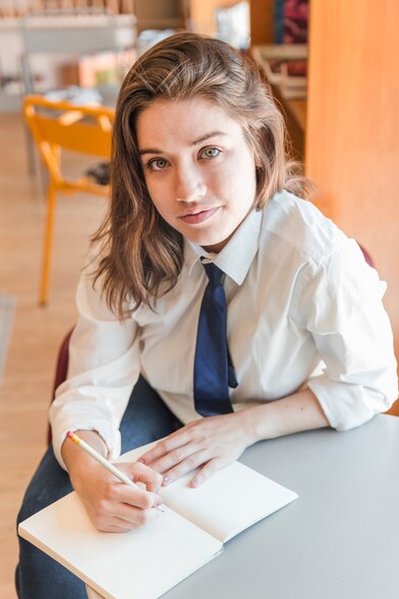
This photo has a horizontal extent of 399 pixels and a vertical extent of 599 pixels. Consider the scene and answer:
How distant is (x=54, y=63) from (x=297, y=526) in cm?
570

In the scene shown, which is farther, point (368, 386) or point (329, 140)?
point (329, 140)

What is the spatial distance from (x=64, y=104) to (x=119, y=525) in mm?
2223

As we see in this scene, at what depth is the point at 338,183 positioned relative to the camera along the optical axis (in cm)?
173

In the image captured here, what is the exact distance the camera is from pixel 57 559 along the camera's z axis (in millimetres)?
955

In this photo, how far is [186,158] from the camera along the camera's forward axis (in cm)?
111

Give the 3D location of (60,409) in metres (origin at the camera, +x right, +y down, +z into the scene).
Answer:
(-0.22, 0.18, 1.27)

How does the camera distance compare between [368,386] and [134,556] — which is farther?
[368,386]

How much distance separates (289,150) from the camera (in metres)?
1.48

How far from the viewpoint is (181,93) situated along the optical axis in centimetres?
111

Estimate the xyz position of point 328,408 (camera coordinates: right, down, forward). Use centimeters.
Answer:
(19, 16, 117)

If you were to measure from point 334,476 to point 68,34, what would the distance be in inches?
152

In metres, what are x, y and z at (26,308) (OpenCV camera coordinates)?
(-0.70, 0.04, 3.21)

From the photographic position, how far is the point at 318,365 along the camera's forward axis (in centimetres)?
134

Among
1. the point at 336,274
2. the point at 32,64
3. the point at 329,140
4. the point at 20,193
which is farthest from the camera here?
the point at 32,64

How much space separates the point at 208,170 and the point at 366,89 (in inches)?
23.3

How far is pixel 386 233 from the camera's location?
1629 mm

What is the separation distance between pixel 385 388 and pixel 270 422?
185 millimetres

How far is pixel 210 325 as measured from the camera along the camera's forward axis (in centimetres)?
128

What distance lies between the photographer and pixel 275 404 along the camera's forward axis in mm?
1201

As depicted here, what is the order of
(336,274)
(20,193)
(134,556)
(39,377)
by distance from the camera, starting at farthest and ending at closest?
(20,193) → (39,377) → (336,274) → (134,556)

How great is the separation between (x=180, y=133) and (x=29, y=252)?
2.75m

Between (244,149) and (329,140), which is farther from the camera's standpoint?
(329,140)
